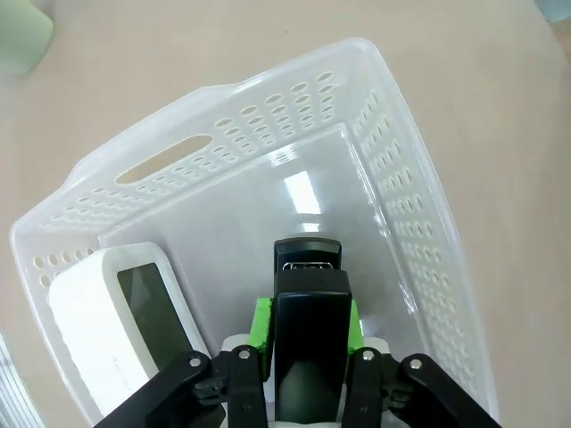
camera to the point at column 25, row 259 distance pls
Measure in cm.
14.2 centimetres

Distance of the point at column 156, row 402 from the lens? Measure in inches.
3.0 inches

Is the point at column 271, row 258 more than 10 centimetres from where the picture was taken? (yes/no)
yes

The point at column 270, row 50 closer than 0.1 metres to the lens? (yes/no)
no

